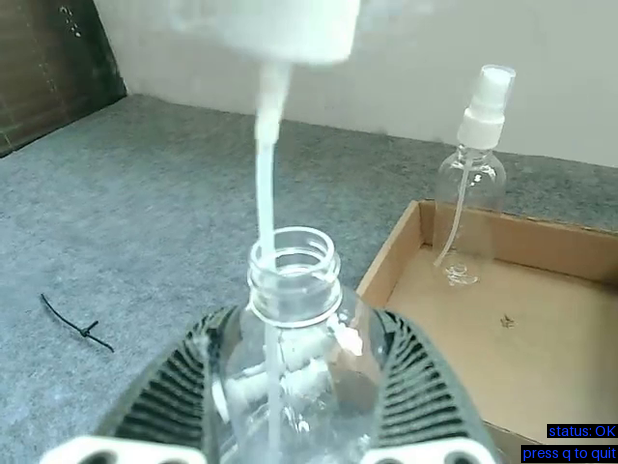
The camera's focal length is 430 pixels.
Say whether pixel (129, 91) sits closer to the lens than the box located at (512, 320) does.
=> Nope.
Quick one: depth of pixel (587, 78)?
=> 14.4 inches.
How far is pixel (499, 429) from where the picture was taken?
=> 7.5 inches.
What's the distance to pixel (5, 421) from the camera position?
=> 10.6 inches.
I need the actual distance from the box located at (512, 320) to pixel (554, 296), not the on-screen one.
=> 1.4 inches.
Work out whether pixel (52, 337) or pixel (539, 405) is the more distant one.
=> Pixel (52, 337).
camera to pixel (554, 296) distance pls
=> 11.3 inches.
